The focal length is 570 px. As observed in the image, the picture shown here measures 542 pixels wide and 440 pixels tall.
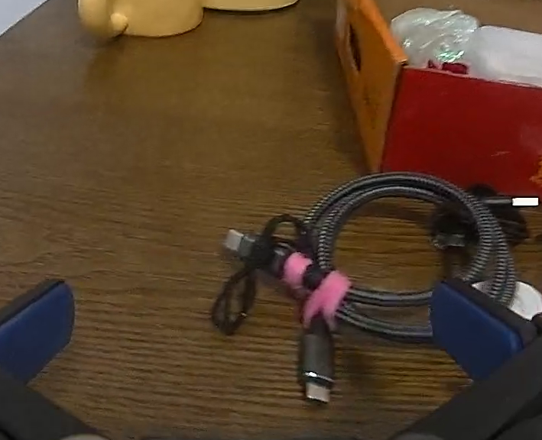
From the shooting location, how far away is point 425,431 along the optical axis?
69 millimetres

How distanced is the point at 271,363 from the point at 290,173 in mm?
124

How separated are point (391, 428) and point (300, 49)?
0.328 m

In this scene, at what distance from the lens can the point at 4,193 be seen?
259mm

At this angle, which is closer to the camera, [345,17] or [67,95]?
[67,95]

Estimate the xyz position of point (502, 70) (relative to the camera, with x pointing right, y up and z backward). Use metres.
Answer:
(0.115, 0.070, -0.258)

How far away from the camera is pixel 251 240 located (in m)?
0.225

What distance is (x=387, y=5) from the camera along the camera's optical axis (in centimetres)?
44.4

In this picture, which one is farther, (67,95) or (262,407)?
(67,95)

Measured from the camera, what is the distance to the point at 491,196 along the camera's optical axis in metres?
0.272

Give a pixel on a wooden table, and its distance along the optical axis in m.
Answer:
[105,130], 0.316 m

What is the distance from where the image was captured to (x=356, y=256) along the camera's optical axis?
25.3 centimetres

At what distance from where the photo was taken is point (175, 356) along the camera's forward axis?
20.1 centimetres

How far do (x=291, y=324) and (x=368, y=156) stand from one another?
0.421ft

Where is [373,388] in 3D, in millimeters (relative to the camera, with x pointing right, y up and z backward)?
(37, -61, -198)

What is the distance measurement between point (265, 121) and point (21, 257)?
6.74 inches

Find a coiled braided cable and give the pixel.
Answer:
(410,252)

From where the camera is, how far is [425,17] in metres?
0.387

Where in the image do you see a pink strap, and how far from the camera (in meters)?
(322, 294), 0.208 meters

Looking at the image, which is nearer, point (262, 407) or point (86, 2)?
point (262, 407)
